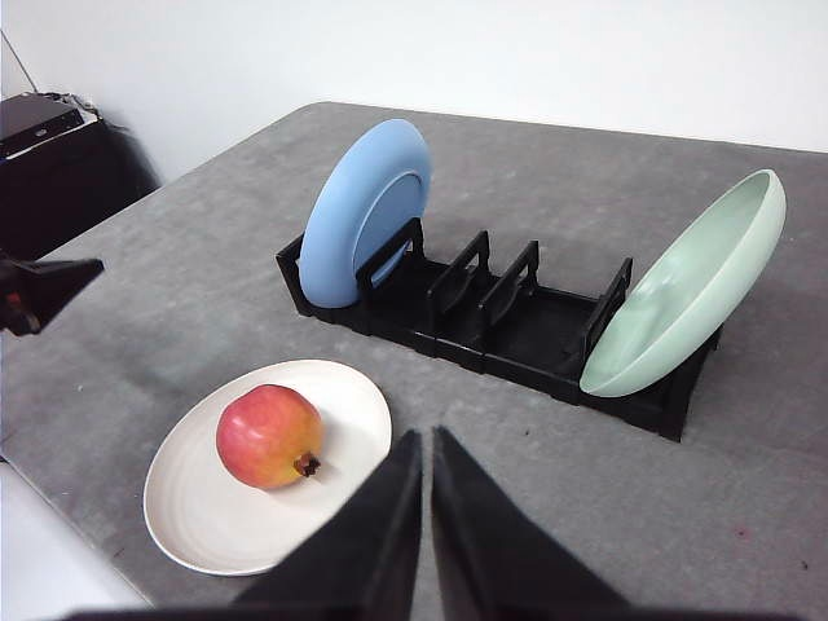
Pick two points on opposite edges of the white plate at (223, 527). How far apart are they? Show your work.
Real size ≈ 20.0 cm
Edge pixels: (168, 555), (353, 370)
Size in the image = √((353 − 168)² + (555 − 370)²) = 262 px
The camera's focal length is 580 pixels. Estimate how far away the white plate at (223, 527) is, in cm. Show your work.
Depth = focal length × real size ÷ size in the image = 580 × 20.0 ÷ 262 = 44.3 cm
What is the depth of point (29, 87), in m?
1.919
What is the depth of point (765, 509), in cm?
39.2
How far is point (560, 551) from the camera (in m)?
0.077
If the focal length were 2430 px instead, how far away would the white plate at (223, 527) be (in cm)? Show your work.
Depth = focal length × real size ÷ size in the image = 2430 × 20.0 ÷ 262 = 185.5 cm
